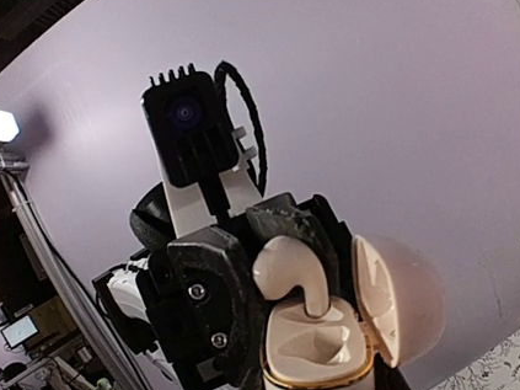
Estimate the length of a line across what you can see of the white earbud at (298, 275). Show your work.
True span: about 2.0 cm
Edges: (256, 259), (327, 287)
Apparent span = sqrt((327 - 256)^2 + (287 - 259)^2) = 76 px
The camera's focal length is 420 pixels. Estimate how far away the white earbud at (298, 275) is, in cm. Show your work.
Distance from the camera = focal length * true span / apparent span = 420 * 2.0 / 76 = 11.1 cm
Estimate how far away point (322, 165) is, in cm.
69.8
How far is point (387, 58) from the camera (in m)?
0.702
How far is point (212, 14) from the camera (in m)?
0.693
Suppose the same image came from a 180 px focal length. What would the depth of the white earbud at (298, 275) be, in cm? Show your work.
Distance from the camera = focal length * true span / apparent span = 180 * 2.0 / 76 = 4.7 cm
